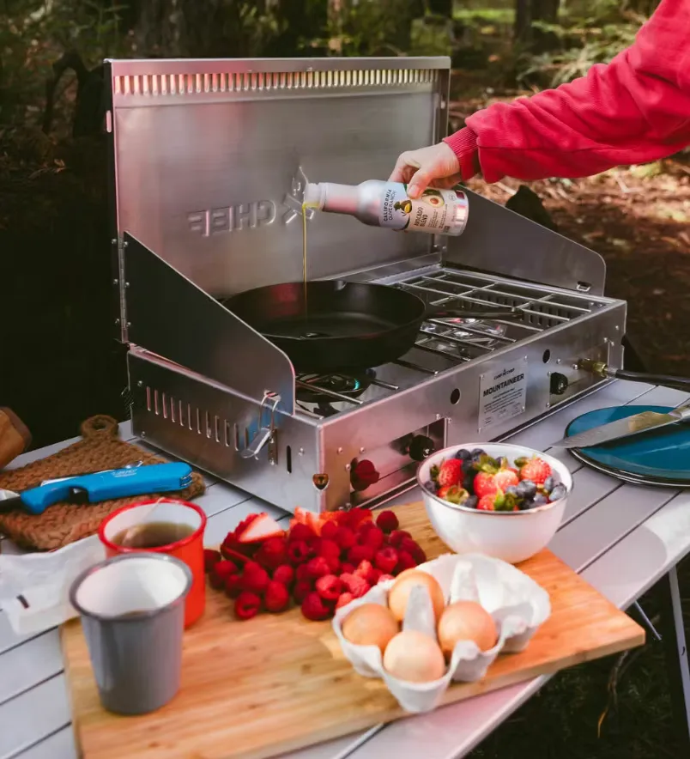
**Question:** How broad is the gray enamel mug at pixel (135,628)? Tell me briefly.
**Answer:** About 0.09 m.

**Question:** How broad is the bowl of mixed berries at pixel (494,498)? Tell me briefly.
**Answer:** About 0.14 m.

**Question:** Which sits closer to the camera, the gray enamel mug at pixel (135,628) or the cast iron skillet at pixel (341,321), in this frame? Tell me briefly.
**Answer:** The closer one is the gray enamel mug.

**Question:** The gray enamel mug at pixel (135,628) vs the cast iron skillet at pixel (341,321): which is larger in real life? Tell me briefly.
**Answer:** Looks like the cast iron skillet.

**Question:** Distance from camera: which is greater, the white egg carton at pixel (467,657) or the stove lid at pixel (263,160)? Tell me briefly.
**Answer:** The stove lid, I'd say.

